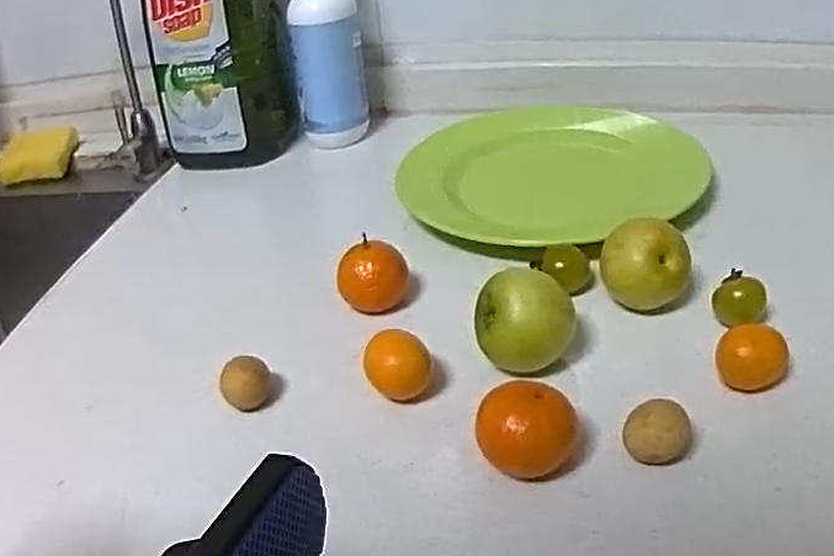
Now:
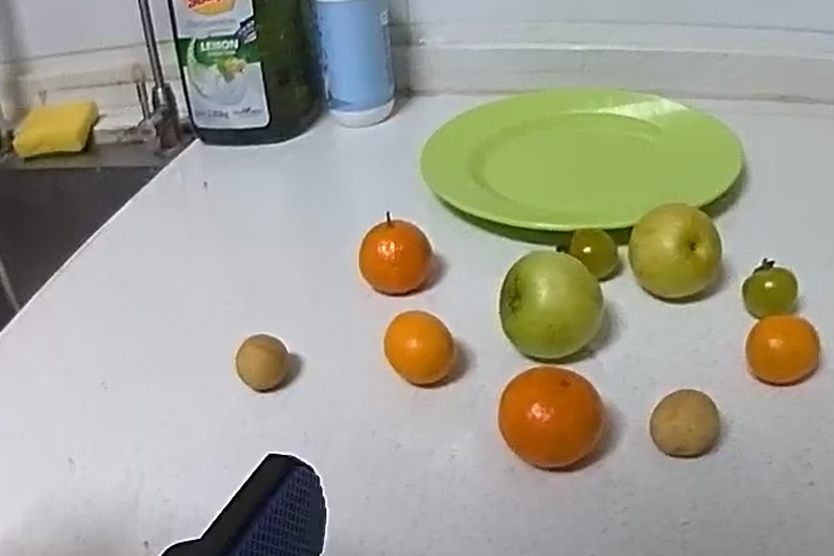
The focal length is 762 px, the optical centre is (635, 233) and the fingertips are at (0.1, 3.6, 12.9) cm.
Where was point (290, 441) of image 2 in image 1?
[283, 447]
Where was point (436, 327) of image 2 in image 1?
[413, 344]
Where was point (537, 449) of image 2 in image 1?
[513, 460]
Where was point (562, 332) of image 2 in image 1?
[535, 346]
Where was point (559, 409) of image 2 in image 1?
[534, 421]
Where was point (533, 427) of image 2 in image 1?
[509, 439]
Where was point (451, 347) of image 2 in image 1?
[428, 363]
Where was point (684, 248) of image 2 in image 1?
[653, 261]
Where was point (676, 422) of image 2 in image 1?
[648, 431]
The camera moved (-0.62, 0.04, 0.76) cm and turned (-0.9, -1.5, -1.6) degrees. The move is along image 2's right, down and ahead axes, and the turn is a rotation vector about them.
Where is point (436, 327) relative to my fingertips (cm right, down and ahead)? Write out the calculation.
In image 1: (413, 344)
Lens distortion: small
With the camera's turn undone = (413, 344) rotated by (0.9, 1.5, 1.6) degrees = (432, 325)
Disparity in x = 432 - 436 = -4 px, too small to triangulate
Estimated depth ≈ 33.8 cm
Right of the camera ≈ -9.1 cm
Down from the camera ≈ 4.3 cm
From the fingertips = (right, down, depth) - fingertips = (-9.1, 4.3, 33.8) - (0.1, 3.6, 12.9) = (-9.2, 0.7, 20.9) cm
Between the fingers? no
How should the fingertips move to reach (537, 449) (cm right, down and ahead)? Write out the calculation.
In image 1: (513, 460)
Lens distortion: too large to triangulate
Estimated depth ≈ 28.9 cm
Right of the camera ≈ -3.9 cm
Down from the camera ≈ 8.5 cm
From the fingertips = (right, down, depth) - fingertips = (-3.9, 8.5, 28.9) - (0.1, 3.6, 12.9) = (-4.0, 4.9, 16.0) cm
Between the fingers? no
